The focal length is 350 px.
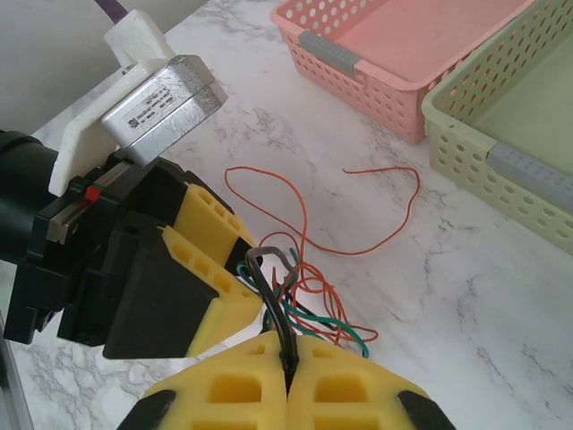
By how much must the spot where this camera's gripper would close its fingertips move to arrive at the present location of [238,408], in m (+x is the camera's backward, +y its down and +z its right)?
(0.033, -0.003, -0.009)

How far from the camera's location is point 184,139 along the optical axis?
44.5 centimetres

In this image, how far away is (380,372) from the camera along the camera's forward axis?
0.071 m

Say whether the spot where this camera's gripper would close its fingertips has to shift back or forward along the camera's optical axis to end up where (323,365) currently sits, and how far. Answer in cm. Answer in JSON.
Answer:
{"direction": "back", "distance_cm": 2.0}

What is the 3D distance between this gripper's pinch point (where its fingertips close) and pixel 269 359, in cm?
1.8

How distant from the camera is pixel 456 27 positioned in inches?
15.90

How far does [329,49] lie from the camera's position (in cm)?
32.3

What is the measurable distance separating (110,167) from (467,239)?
0.266 meters

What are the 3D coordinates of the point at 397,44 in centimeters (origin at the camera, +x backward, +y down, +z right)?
(-41.8, -20.6, 13.2)

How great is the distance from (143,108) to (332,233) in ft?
0.729

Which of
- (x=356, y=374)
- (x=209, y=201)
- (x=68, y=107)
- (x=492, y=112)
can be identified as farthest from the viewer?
(x=68, y=107)

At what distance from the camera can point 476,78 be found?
0.954 feet

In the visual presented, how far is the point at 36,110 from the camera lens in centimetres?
58.3

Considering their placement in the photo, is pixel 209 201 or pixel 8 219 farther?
pixel 209 201

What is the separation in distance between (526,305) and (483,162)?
0.357 ft

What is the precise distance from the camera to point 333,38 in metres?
0.447

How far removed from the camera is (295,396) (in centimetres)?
6.3

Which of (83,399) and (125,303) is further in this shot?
(83,399)

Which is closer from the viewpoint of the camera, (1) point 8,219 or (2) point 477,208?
(1) point 8,219

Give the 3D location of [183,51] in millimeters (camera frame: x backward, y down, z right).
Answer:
(-546, -259, -160)

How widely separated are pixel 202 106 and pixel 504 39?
0.910ft

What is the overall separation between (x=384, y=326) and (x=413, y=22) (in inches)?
14.41

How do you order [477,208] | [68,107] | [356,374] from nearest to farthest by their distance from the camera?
1. [356,374]
2. [477,208]
3. [68,107]

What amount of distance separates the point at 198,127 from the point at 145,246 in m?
0.341

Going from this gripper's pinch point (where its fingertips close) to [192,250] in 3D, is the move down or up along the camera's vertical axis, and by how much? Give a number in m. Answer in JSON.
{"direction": "up", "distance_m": 0.021}

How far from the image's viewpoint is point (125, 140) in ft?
0.450

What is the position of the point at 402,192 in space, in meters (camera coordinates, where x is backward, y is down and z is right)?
(-0.326, -0.024, 0.107)
